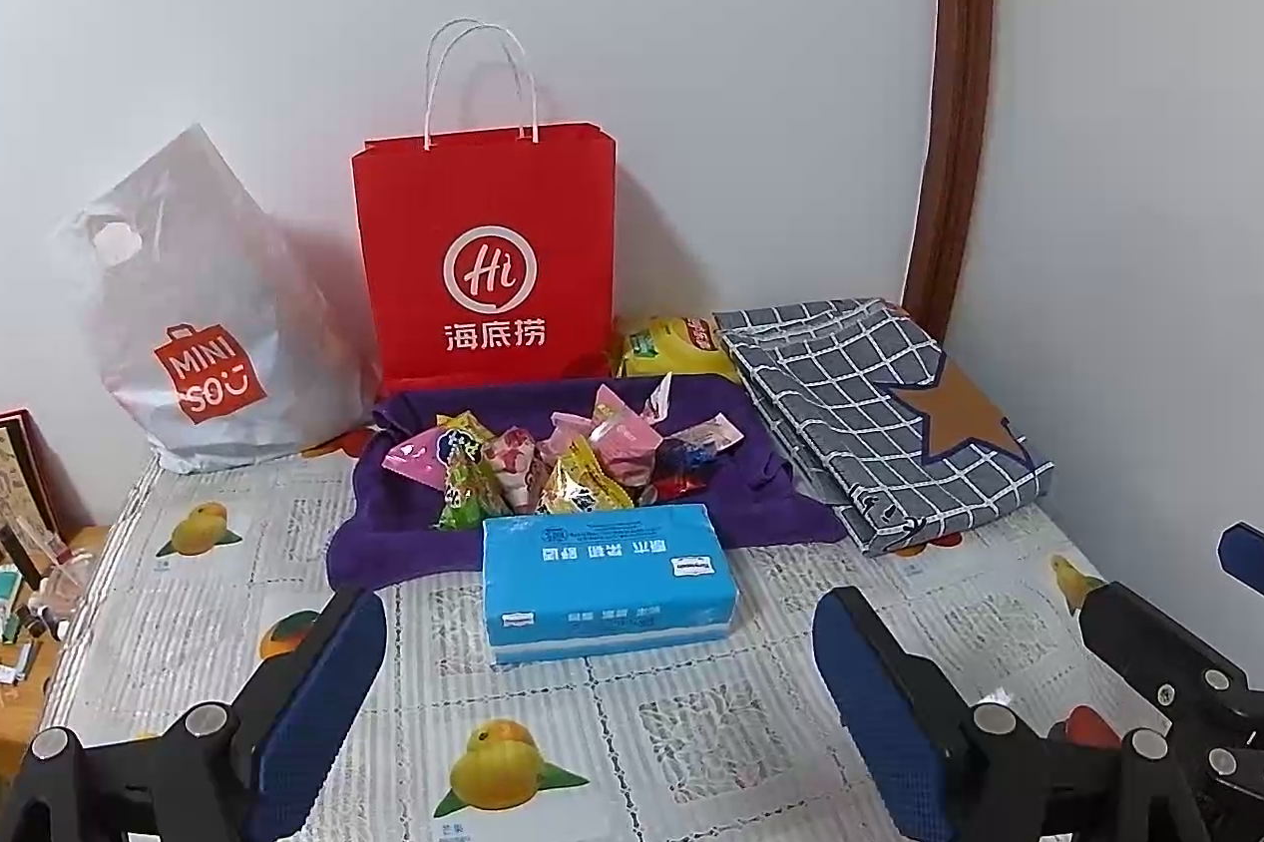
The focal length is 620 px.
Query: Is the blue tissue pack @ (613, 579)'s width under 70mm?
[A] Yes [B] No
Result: [B]
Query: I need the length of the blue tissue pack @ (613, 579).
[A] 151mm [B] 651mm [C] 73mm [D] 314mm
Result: [A]
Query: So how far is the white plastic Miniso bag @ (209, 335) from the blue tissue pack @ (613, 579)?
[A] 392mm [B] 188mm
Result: [A]
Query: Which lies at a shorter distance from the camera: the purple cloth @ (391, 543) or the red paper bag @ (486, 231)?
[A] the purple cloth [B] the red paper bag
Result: [A]
